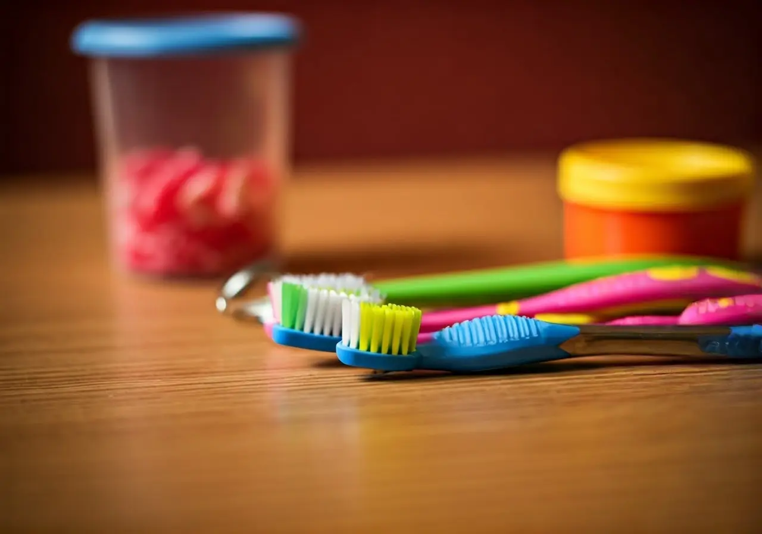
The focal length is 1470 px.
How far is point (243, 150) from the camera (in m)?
0.51
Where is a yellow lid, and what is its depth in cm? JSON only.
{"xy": [653, 174], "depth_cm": 46.9}
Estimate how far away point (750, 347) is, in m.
0.40
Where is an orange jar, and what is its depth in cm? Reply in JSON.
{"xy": [653, 198], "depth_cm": 46.8}
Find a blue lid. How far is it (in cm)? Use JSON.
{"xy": [184, 34], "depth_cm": 48.7}
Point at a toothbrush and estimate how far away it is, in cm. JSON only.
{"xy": [522, 279], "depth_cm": 44.9}
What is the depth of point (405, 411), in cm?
38.2
